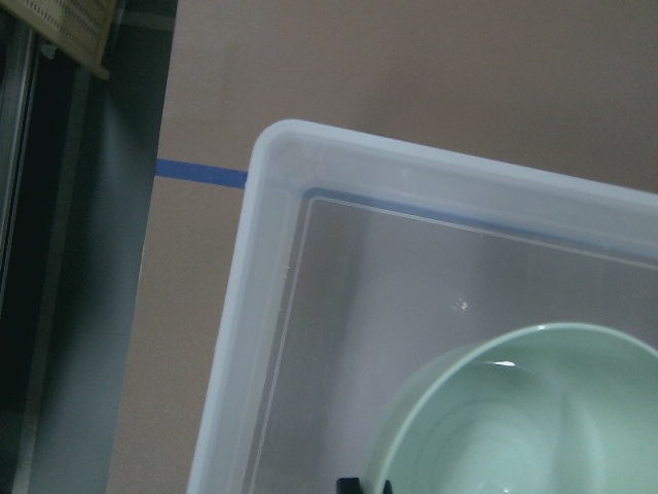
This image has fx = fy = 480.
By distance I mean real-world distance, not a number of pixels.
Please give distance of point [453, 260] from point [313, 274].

Around 8.0 centimeters

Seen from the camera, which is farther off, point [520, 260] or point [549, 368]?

Point [520, 260]

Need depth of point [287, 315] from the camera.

Around 27.4 centimeters

